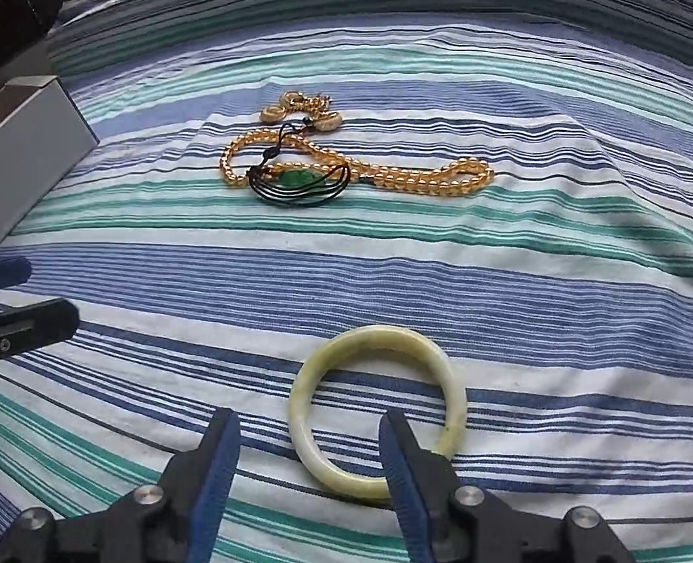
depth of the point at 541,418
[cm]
~16.3 cm
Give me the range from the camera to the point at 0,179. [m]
~0.295 m
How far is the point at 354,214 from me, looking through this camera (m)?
~0.251 m
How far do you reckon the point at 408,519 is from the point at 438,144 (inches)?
~10.2 in
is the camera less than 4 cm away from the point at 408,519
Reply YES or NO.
NO
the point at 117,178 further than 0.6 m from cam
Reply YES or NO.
NO
